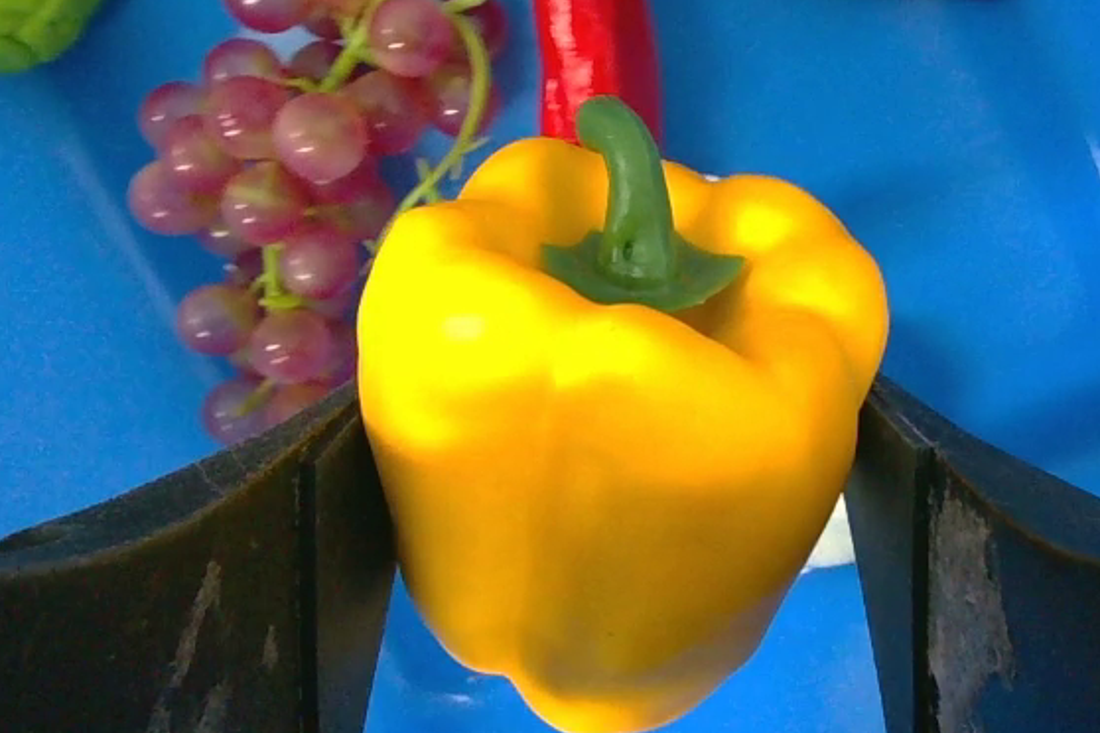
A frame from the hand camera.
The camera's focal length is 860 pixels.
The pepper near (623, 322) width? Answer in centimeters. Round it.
About 6 centimeters, judging by the image.
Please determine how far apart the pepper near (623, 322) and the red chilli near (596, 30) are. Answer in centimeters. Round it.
Looks like 11 centimeters.
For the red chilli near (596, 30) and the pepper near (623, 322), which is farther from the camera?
The red chilli lies farther out.
